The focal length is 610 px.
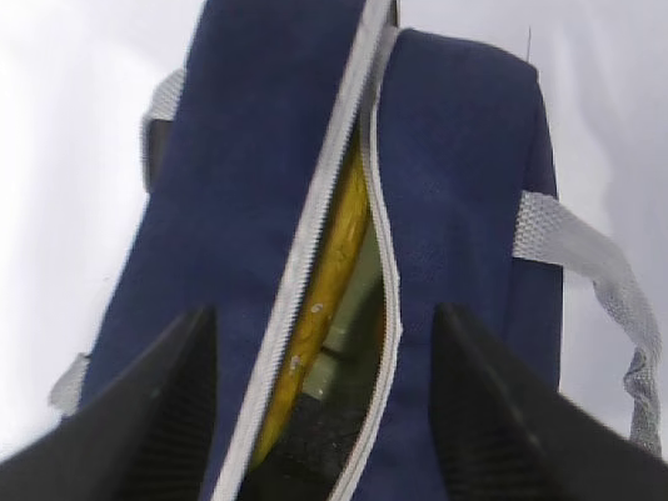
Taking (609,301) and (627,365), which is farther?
(627,365)

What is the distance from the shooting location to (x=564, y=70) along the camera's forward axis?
38.3cm

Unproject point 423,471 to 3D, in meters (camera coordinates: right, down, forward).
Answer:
(0.029, 0.072, 0.205)

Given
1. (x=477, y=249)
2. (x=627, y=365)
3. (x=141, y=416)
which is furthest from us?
(x=627, y=365)

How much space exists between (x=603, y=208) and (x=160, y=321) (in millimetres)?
285

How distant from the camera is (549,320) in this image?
213 mm

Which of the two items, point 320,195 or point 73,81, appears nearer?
point 320,195

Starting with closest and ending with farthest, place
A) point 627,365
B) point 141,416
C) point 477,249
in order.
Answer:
1. point 141,416
2. point 477,249
3. point 627,365

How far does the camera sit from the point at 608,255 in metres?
0.22

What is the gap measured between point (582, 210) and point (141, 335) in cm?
28.4

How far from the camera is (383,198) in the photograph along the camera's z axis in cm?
20.6

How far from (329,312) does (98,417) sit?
0.782 feet

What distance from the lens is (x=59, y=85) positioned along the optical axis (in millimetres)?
453

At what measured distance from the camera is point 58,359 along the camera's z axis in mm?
431

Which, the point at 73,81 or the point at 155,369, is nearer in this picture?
the point at 155,369

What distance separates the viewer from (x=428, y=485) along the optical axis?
7.99 inches

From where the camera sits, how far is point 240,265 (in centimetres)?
19.3

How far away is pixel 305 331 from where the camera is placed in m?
0.30

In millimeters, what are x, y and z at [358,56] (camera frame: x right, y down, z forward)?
(8, -64, 198)

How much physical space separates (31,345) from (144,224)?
0.29 metres

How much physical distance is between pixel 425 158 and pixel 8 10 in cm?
42.7

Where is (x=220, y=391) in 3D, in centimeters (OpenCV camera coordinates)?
(-3.6, 4.5, 19.9)

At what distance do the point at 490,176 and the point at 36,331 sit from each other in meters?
0.36
